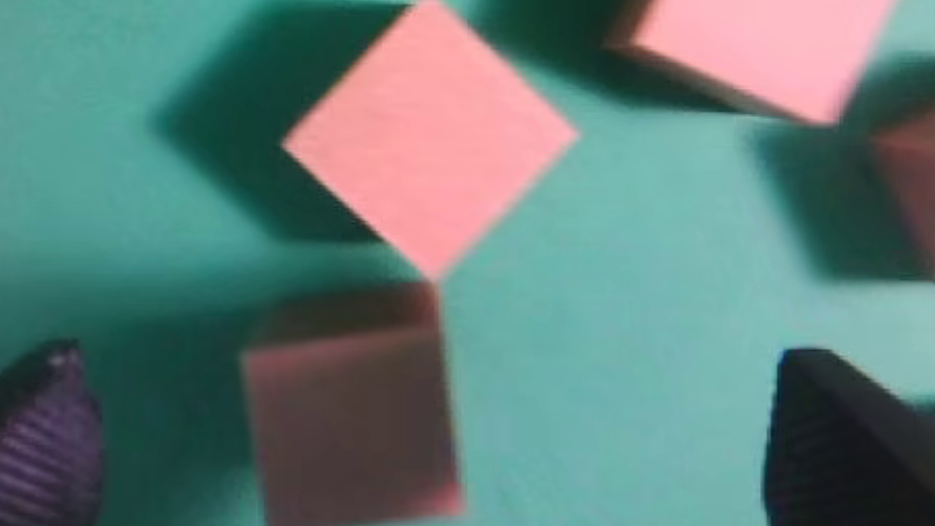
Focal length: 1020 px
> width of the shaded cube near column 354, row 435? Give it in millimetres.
29
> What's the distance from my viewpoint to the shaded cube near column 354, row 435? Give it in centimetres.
14.7
